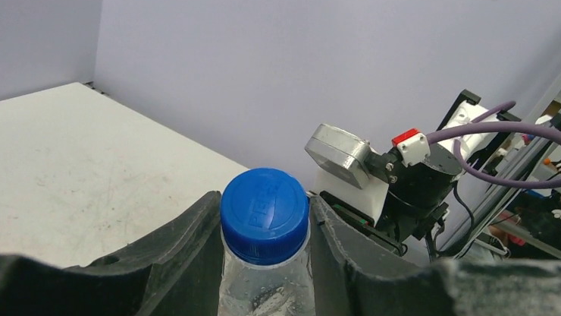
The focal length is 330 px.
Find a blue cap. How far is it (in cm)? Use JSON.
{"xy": [264, 200], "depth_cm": 12.0}
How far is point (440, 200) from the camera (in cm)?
30.0
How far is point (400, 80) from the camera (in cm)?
72.4
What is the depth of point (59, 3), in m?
0.69
